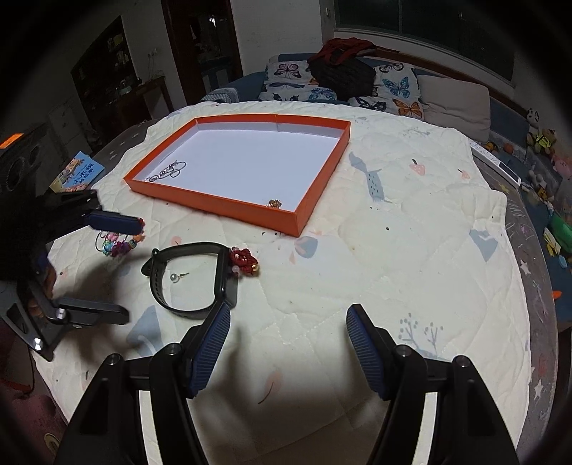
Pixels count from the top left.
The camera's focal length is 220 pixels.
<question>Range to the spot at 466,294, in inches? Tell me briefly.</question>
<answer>5.4 in, roughly.</answer>
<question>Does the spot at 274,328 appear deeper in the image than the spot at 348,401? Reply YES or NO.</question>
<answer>YES</answer>
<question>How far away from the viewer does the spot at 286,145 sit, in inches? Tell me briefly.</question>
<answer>Around 11.1 in.</answer>
